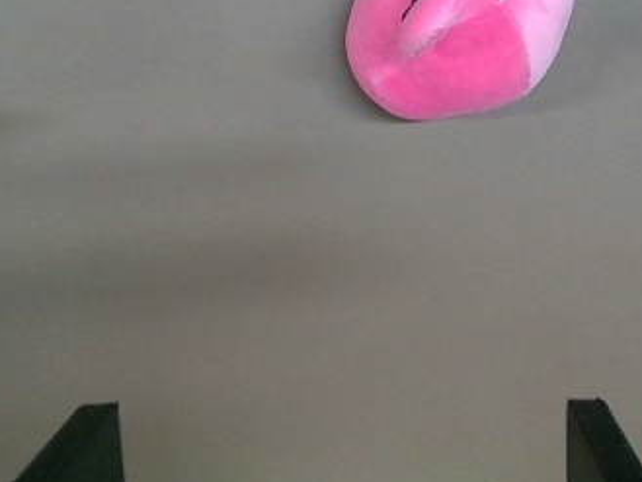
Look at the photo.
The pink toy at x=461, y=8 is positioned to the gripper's right.
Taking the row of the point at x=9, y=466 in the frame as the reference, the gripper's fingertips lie above it.
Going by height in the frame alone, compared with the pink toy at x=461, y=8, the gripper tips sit lower.
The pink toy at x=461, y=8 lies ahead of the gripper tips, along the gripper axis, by 34.9cm.
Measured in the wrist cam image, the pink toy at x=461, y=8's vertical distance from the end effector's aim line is 10.5cm up.
